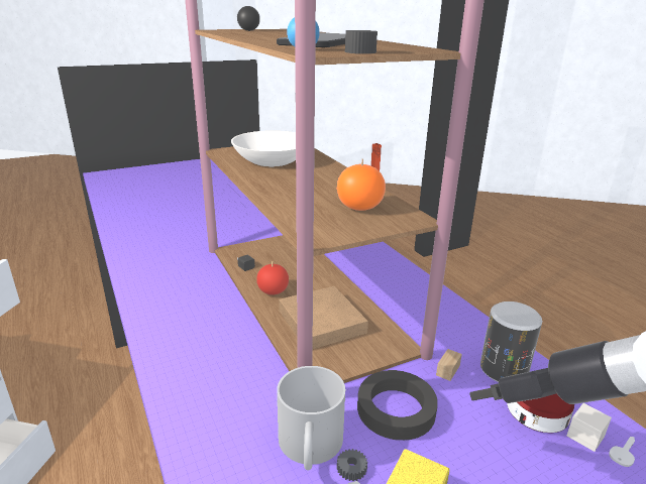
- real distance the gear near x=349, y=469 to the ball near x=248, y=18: 76.7 centimeters
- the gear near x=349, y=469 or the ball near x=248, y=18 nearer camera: The gear
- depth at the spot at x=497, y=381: 77.1 centimeters
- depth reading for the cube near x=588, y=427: 64.8 centimeters
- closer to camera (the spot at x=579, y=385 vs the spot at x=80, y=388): The spot at x=579, y=385
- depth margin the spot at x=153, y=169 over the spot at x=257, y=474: 106.4 centimeters
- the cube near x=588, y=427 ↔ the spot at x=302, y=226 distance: 45.9 centimeters
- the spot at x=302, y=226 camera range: 60.2 centimeters
